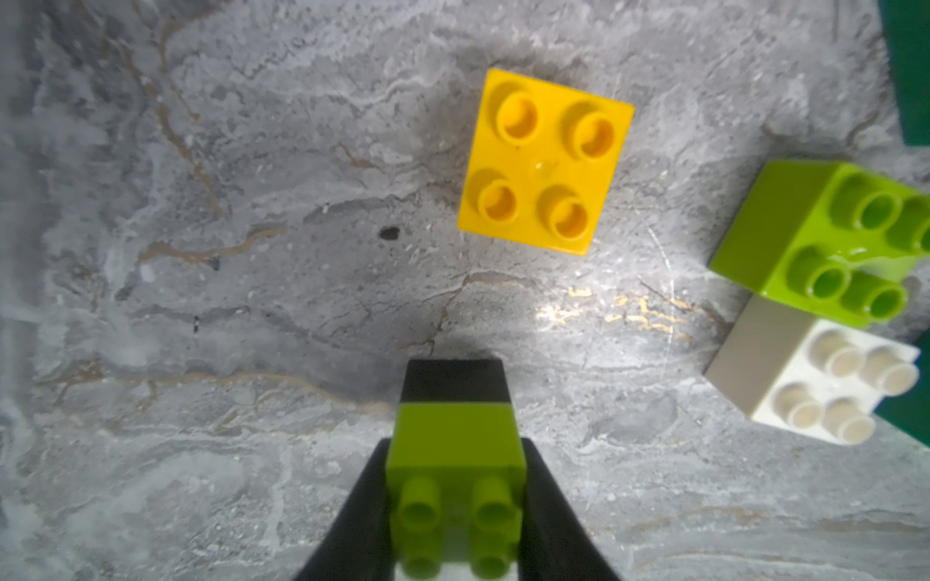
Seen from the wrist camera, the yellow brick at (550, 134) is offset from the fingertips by 17 mm right.
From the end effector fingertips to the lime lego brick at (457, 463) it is 27 mm.
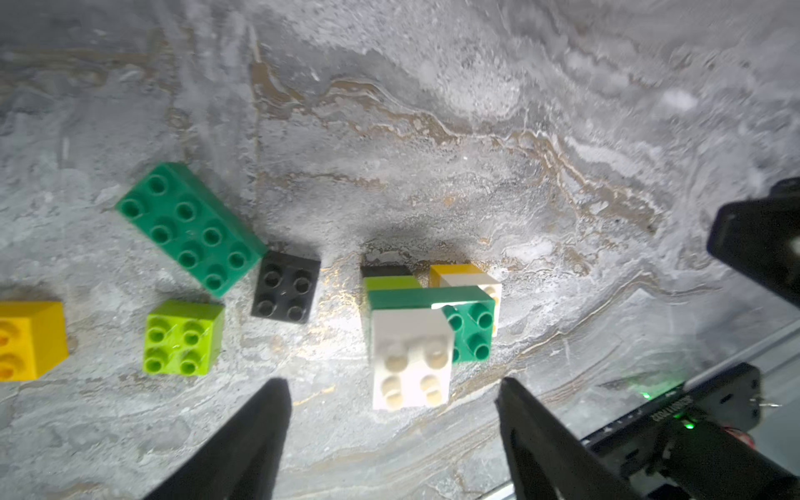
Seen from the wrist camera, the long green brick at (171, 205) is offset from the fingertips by 110 mm left.
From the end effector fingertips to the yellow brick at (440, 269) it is 98 mm.
